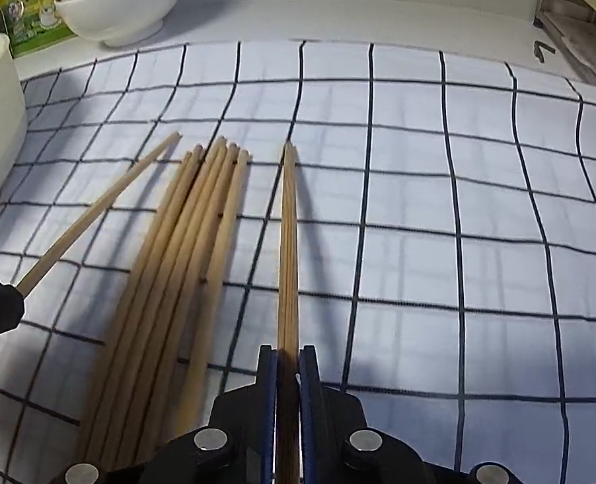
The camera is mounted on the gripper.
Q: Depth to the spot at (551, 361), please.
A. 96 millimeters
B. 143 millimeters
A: B
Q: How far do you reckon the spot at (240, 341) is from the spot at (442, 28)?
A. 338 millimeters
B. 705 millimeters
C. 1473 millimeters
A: A
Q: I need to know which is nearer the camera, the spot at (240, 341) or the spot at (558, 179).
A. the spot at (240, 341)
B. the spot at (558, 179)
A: A
